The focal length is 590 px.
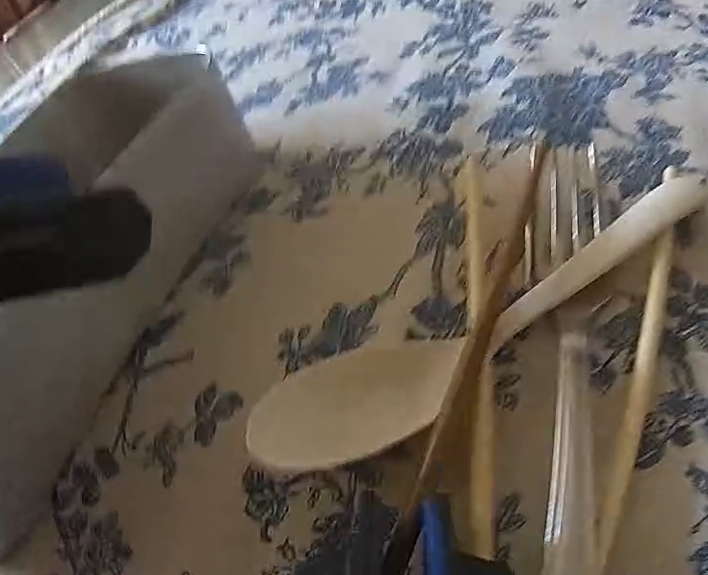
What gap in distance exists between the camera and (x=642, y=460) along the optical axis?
0.408 feet

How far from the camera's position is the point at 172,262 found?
0.700 feet

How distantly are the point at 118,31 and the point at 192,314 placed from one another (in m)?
0.452

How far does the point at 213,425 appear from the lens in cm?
16.9

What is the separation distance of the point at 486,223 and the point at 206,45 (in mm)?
291

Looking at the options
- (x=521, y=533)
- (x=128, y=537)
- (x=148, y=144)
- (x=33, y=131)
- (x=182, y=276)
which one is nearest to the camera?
(x=521, y=533)

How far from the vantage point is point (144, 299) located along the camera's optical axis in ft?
0.666

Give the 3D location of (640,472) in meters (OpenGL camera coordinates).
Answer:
(0.067, -0.042, -0.123)

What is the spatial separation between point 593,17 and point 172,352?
0.259 m

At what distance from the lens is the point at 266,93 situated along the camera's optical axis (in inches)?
11.92

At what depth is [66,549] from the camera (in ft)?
0.507

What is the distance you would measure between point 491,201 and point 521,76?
0.085 meters

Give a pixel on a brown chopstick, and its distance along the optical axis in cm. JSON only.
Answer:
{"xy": [471, 349], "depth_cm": 15.4}

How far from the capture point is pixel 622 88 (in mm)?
224

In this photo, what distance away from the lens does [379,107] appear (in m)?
0.259

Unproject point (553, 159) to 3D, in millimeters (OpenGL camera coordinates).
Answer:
(71, 48, -203)

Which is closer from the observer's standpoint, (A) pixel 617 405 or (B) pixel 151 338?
(A) pixel 617 405

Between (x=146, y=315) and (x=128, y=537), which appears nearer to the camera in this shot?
(x=128, y=537)
